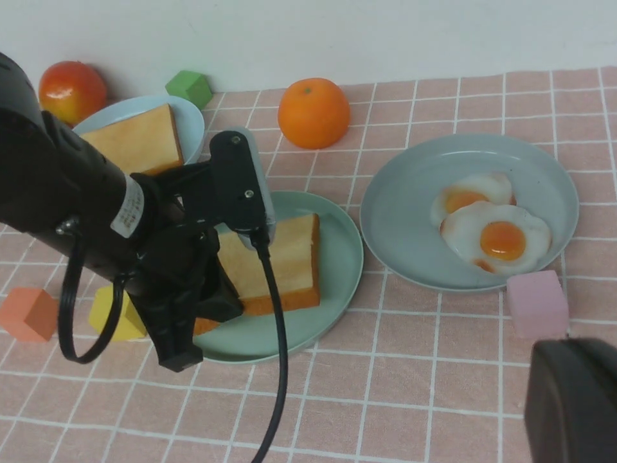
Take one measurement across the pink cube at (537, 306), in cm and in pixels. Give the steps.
True size ≈ 3.9 cm
Edges: (510, 311), (567, 301)
Size in pixels = sqrt((567 - 510)^2 + (311 - 301)^2) = 58 px
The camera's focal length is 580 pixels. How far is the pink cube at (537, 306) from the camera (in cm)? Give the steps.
Distance = focal length * true size / size in pixels = 580 * 3.9 / 58 = 39.0 cm
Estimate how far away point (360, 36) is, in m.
0.638
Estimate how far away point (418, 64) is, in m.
0.655
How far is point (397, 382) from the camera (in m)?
0.437
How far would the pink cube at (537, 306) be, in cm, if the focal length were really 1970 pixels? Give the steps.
Distance = focal length * true size / size in pixels = 1970 * 3.9 / 58 = 132.5 cm
